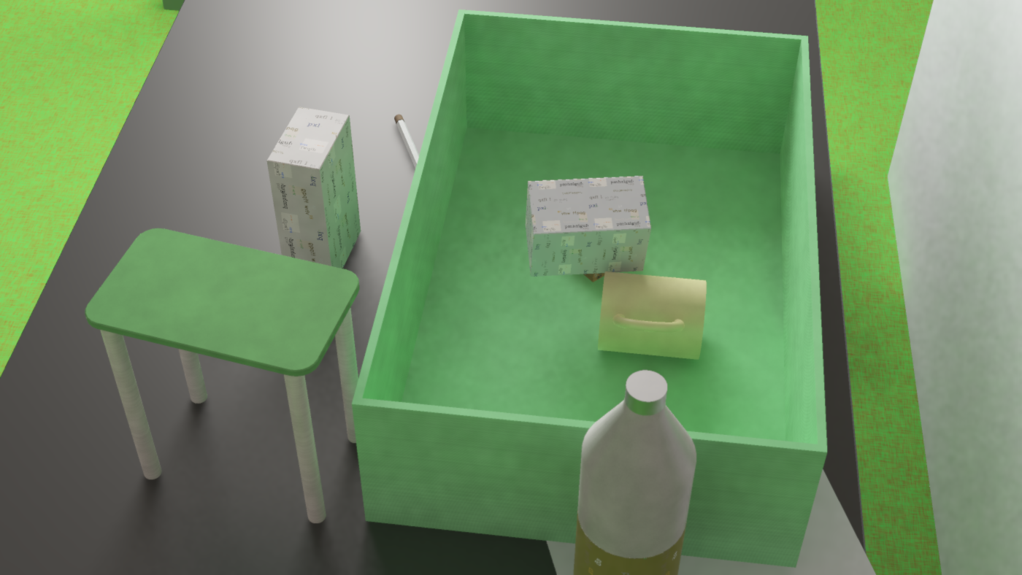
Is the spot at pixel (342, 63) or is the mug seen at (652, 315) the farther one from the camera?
The spot at pixel (342, 63)
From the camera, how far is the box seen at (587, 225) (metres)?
1.37 meters
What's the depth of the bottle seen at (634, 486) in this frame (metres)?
1.02 meters
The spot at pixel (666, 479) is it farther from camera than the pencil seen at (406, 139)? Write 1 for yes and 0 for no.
0
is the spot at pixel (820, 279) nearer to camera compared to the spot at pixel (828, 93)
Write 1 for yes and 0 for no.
1
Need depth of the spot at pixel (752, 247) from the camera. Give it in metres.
1.55 meters
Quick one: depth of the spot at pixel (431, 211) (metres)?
1.47 meters
